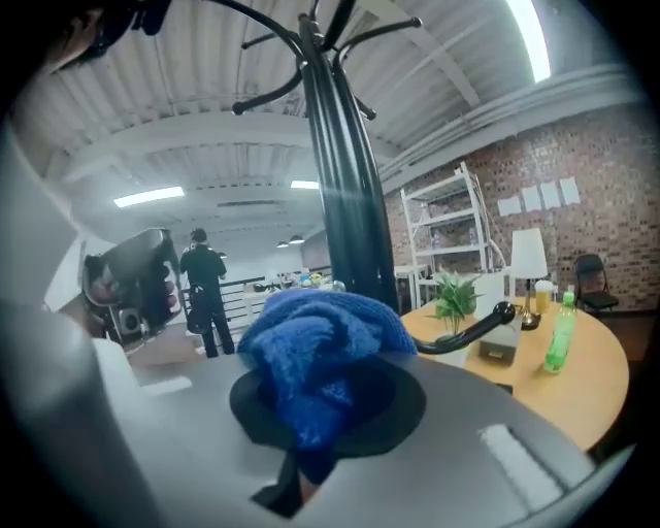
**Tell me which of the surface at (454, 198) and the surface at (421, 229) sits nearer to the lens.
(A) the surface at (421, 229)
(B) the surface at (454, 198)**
(B)

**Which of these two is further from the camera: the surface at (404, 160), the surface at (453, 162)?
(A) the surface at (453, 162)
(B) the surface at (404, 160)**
(B)

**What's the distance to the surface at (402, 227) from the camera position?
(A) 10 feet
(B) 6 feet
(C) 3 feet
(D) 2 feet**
(A)

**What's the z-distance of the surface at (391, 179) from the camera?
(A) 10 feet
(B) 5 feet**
(A)

